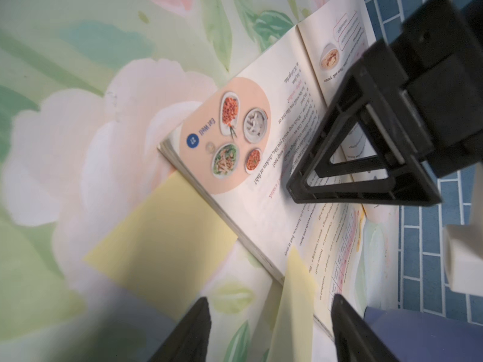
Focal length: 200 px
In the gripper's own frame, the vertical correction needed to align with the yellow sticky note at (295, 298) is 6.0 centimeters down.
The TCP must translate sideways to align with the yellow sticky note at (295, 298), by 2.4 centimeters to the right.
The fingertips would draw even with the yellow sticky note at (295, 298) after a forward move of 4.7 centimeters.
